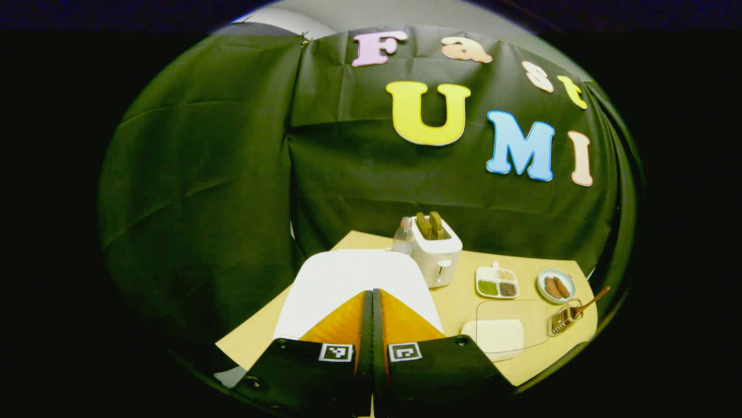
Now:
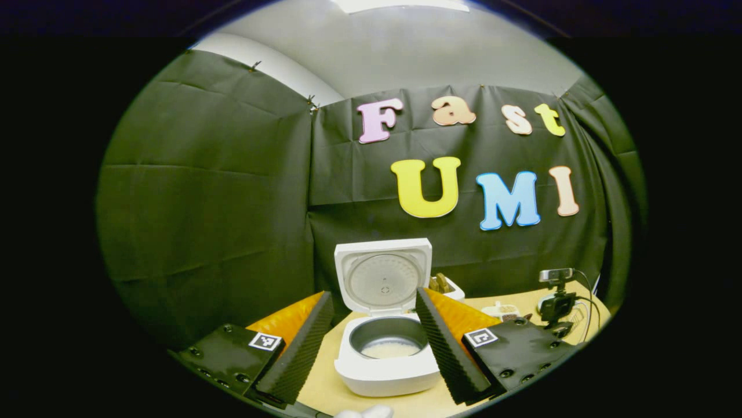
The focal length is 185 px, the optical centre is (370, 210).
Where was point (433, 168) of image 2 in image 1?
[437, 93]
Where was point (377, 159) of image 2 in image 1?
[370, 81]
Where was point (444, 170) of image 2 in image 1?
[450, 97]
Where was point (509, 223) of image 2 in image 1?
[519, 170]
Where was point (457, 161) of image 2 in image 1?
[466, 91]
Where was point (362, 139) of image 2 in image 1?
[355, 62]
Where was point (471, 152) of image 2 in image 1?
[484, 89]
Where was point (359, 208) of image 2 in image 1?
[345, 131]
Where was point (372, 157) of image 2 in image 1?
[365, 78]
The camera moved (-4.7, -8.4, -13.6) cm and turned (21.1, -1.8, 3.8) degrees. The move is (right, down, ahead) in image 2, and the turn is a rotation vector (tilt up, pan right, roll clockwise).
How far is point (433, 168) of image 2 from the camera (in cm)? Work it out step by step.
In image 1: (437, 93)
Lens distortion: too large to triangulate
Depth by eye: about 91.0 cm
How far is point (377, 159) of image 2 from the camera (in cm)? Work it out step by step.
In image 1: (370, 81)
Lens distortion: too large to triangulate
Depth by eye: about 100.8 cm
